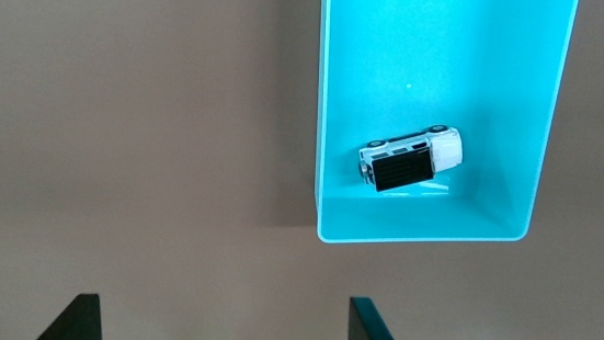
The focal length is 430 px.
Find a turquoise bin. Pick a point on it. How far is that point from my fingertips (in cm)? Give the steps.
Where the fingertips would meet: pixel (227, 306), depth ≈ 16.4 cm
Turquoise bin: pixel (446, 26), depth ≈ 50.7 cm
Forward = object depth − fingertip depth = 50.7 − 16.4 = 34.3 cm
Right of the fingertips ≈ 24.0 cm
Down from the fingertips ≈ -21.0 cm
Straight-line distance = √(forward² + right² + down²) = √(34.3² + 24.0² + (-21.0)²) = 46.8 cm
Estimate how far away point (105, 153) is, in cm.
55.6
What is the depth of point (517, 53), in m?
0.484
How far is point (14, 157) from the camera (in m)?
0.559
